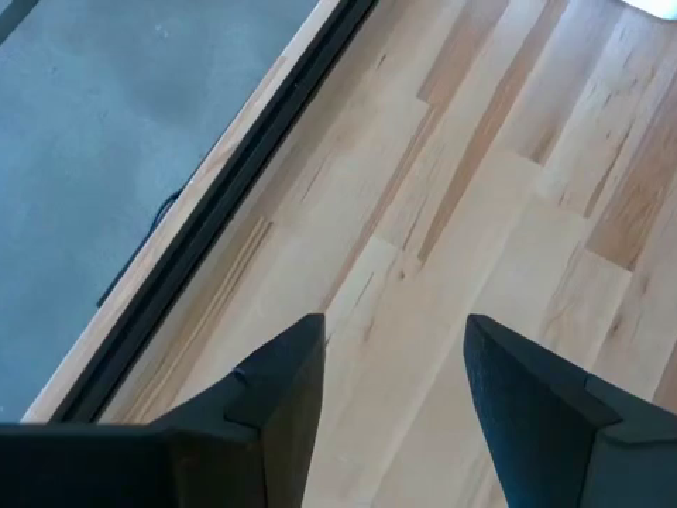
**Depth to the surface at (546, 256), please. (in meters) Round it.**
0.32 meters from the camera.

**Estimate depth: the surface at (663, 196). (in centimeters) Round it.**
Approximately 33 centimeters.

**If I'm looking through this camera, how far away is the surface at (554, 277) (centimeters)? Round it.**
Approximately 32 centimeters.

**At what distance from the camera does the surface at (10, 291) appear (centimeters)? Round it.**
125 centimeters.

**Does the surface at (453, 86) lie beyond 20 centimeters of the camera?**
yes

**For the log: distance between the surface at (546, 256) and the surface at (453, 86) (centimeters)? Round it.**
I'd say 15 centimeters.

